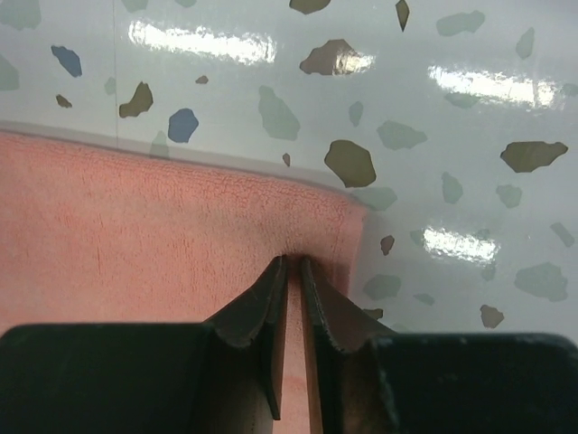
(1) Which is further into the scene, point 489,303 or point 391,35?
Solution: Point 489,303.
(2) Could you estimate how far point 196,61 is from the camera? A rough figure will do.
Solution: 0.14 meters.
(3) what depth is point 480,188 at
A rough figure will do.
Solution: 0.13 meters.
(4) Is point 16,276 nearer to the camera than point 381,207, or the other way round?
Solution: Point 381,207.
(5) What is the true 3D distance from point 391,35 to point 196,291? A rough figure will do.
Solution: 0.13 meters.
